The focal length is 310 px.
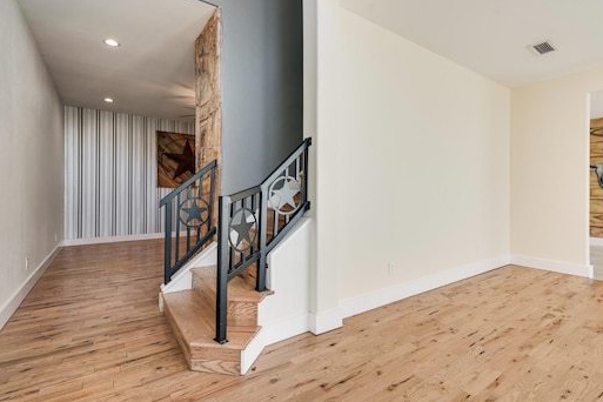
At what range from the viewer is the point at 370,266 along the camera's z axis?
295 centimetres

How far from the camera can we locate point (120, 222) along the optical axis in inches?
278

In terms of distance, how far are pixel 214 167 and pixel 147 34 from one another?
1.76 meters

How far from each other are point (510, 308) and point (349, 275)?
62.3 inches

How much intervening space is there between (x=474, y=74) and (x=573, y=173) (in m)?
1.89

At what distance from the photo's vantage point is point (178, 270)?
3.13m

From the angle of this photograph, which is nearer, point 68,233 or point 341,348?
point 341,348

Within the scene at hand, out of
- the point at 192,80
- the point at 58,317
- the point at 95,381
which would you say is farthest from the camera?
the point at 192,80

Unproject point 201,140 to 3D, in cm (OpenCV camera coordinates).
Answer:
(-110, -68, 357)

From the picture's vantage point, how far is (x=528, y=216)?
4373 mm

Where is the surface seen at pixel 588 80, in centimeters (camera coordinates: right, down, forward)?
(374, -157, 373)

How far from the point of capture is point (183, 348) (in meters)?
2.17

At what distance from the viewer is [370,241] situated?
9.66ft

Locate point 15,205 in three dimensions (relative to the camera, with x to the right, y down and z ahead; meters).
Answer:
(-2.58, 0.03, 3.07)

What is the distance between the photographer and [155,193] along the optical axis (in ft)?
24.4

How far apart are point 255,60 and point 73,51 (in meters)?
2.43

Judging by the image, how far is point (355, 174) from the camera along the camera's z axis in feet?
9.31

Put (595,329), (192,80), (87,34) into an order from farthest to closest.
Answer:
1. (192,80)
2. (87,34)
3. (595,329)

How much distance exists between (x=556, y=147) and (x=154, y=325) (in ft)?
17.2

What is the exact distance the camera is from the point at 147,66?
14.4 feet

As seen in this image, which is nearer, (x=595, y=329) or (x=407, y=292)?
(x=595, y=329)

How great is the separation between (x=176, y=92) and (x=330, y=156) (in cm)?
398

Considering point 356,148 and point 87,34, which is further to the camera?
point 87,34
